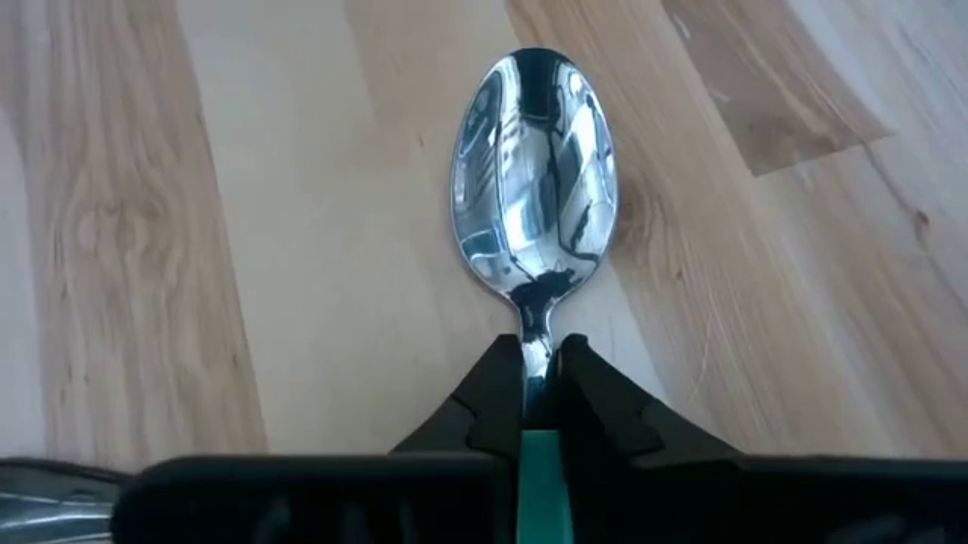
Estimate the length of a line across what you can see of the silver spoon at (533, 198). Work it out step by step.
True size ≈ 7.9 cm
Opposite edges: (533, 49), (533, 428)
Size in pixels = 428 - 49 = 379 px
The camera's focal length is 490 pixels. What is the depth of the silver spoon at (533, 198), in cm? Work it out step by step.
Distance = focal length * true size / size in pixels = 490 * 7.9 / 379 = 10.2 cm
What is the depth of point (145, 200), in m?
0.11
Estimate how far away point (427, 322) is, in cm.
10.9
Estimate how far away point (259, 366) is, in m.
0.11
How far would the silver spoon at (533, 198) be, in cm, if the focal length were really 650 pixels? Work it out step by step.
Distance = focal length * true size / size in pixels = 650 * 7.9 / 379 = 13.5 cm
